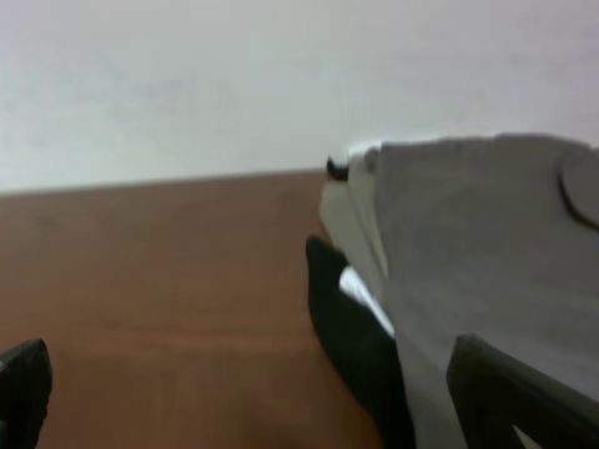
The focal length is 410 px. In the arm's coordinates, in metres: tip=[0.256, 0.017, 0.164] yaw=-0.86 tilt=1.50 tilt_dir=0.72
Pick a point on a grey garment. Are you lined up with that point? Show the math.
Grey garment: pixel (501, 250)
Where the gripper would land, going straight down: below the image
Offset right in the image ≈ 0.184 m
Offset up in the image ≈ 0.200 m
Image right, in the arm's axes = (cos(yaw), sin(yaw)) = (cos(-0.86), sin(-0.86)) = (0.652, -0.758)
Image up, in the arm's axes = (-sin(yaw), cos(yaw)) = (0.758, 0.652)
Move = offset right × image right + offset up × image up = 0.184 × (0.652, -0.758) + 0.200 × (0.758, 0.652) = (0.272, -0.009) m
Target = tip + move = (0.256, 0.017) + (0.272, -0.009) = (0.528, 0.008) m
Length of the move = √(0.272² + (-0.009)²) = 0.272 m
Lined up (within 0.02 m)? 0.272 ≥ 0.02, so no
